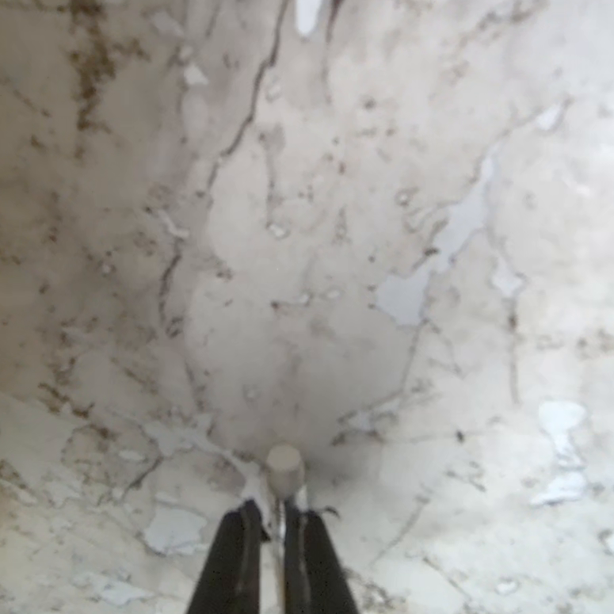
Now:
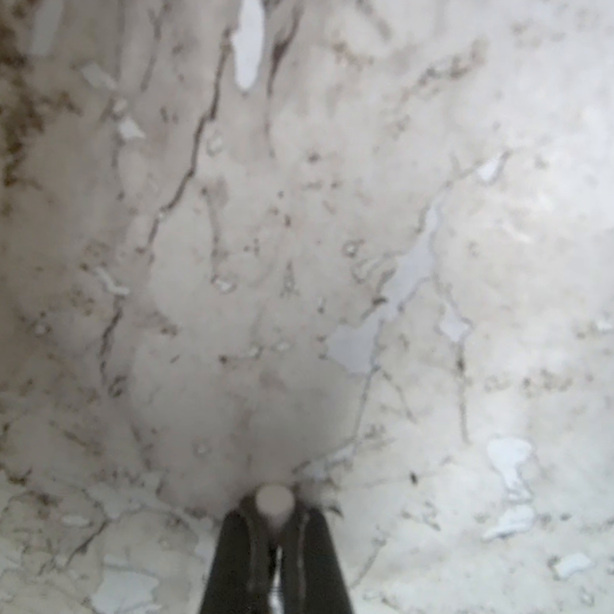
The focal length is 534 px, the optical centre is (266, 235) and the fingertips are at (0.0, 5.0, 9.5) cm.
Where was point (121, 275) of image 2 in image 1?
[181, 218]
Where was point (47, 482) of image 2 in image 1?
[108, 416]
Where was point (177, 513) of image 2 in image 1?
[226, 456]
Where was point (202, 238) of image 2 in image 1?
[258, 184]
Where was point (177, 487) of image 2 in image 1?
[226, 430]
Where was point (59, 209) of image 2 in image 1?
[126, 153]
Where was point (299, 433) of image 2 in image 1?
[347, 383]
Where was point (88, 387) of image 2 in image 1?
[147, 326]
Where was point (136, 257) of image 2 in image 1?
[196, 201]
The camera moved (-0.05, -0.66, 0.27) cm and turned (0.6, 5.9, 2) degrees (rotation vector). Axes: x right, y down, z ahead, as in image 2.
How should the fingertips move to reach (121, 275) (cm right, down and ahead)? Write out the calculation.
In image 1: (181, 218)
Lens distortion: small, but non-square pixels can throw off triangulation
Estimated depth ≈ 8.0 cm
Right of the camera = (x − centre x) × depth ÷ focal length = (121 − 266) × 8.0 ÷ 534 = -2.2 cm
Down from the camera = (y − centre y) × depth ÷ focal length = (275 − 235) × 8.0 ÷ 534 = 0.6 cm
Offset = (right, down, depth) − fingertips = (-2.2, 0.6, 8.0) − (0.0, 5.0, 9.5) = (-2.2, -4.4, -1.5) cm
If I closed now, would that point be between the fingertips? no
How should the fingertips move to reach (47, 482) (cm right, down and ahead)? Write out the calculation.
In image 1: (108, 416)
Lens distortion: small
With the camera's turn undone = (108, 416) rotated by (-0.6, -5.9, -2) degrees = (52, 436)
Parallax in y = 436 − 482 = -46 px
Pixels from centre = 436 − 235 = 201 px
Depth = (focal length × move down − pixels from centre × move ahead) ÷ parallax = (534 × (-0.66) − 201 × 0.27) ÷ (-46) = (-352.44 − 54.27) ÷ (-46) = -406.71 ÷ (-46) = 8.8 cm
Right of the camera ≈ -3.6 cm
Down from the camera ≈ 3.8 cm
Offset = (right, down, depth) − fingertips = (-3.6, 3.8, 8.8) − (0.0, 5.0, 9.5) = (-3.6, -1.2, -0.7) cm
If I closed now, would that point be between the fingertips? maybe
